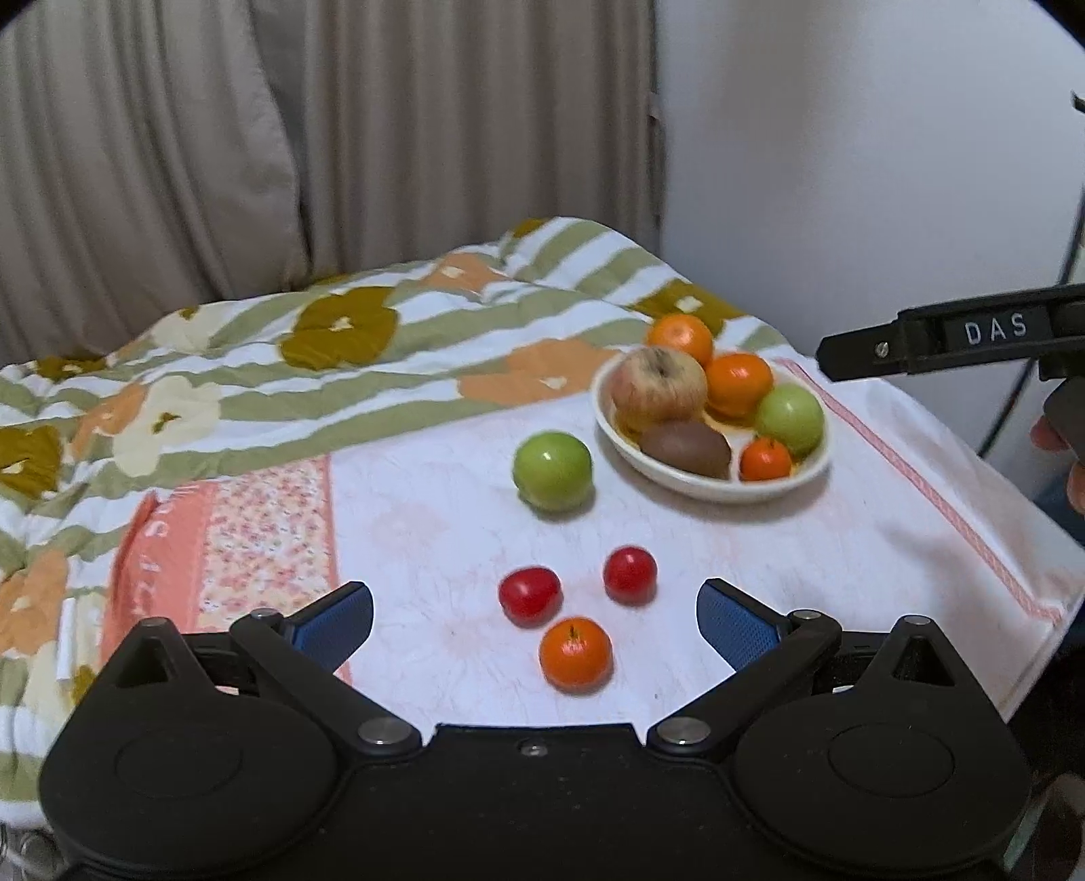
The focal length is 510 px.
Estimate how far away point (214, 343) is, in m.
1.002
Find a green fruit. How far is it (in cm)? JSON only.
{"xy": [788, 417], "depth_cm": 33.9}
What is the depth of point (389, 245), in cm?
125.2
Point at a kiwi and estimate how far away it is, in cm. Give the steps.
Pixel: (691, 448)
Opposite edges: (641, 434), (731, 455)
Apparent size = √((731 − 641)² + (455 − 434)²) = 92 px
True size ≈ 6.4 cm
Depth = focal length × true size / apparent size = 510 × 6.4 / 92 = 35.5 cm
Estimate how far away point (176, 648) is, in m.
0.073
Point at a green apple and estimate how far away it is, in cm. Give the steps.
Pixel: (551, 466)
Opposite edges: (552, 431), (552, 512)
Apparent size = 512 − 431 = 81 px
True size ≈ 5.2 cm
Depth = focal length × true size / apparent size = 510 × 5.2 / 81 = 32.7 cm
